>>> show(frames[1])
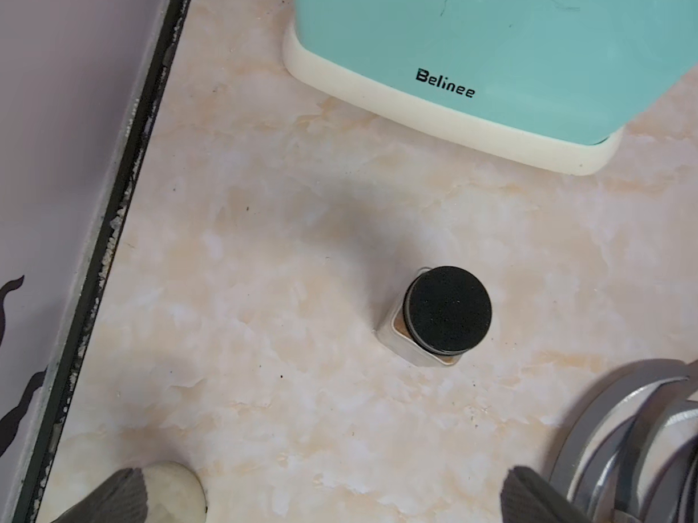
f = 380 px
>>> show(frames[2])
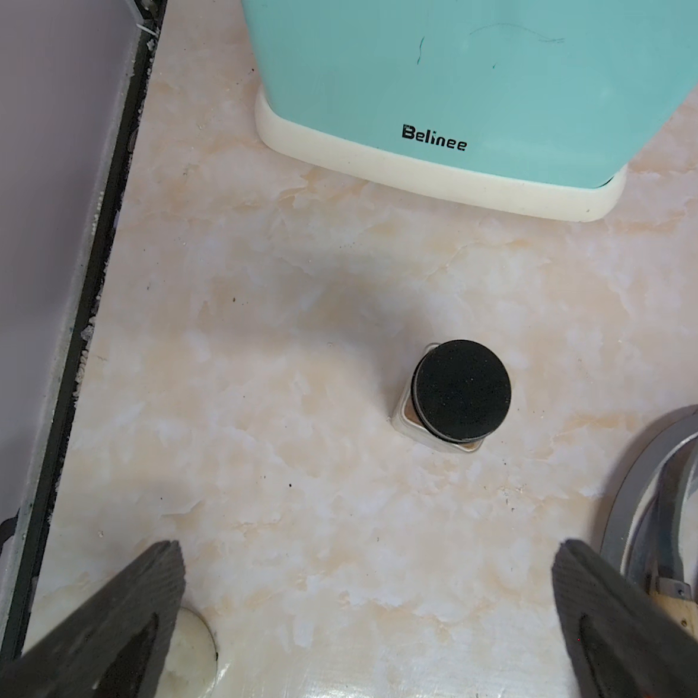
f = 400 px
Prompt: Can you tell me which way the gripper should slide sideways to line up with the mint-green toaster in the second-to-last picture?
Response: Right.

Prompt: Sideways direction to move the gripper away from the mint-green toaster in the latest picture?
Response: Left.

